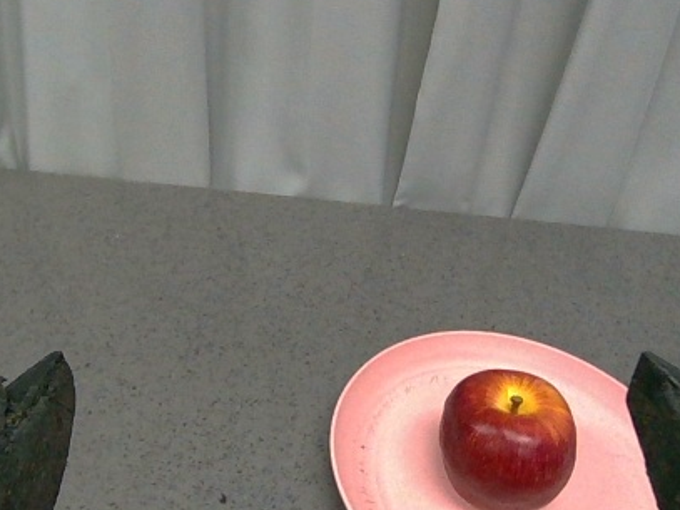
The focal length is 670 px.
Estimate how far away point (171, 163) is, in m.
0.73
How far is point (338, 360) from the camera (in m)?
0.52
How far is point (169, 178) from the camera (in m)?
0.74
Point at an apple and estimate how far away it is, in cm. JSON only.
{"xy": [508, 433], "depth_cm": 36.6}
